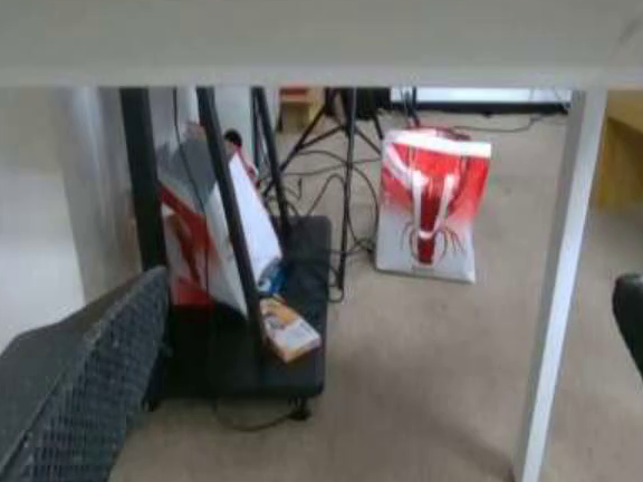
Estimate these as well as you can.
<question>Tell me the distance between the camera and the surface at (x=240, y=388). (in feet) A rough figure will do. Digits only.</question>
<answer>4</answer>
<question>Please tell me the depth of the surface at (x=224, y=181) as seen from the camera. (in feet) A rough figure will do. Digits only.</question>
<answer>3</answer>
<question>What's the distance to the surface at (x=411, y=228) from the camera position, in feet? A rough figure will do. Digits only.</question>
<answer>5</answer>
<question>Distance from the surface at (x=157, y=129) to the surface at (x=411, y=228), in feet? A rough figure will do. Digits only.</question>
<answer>2</answer>
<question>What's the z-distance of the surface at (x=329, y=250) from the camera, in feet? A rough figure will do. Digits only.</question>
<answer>5</answer>
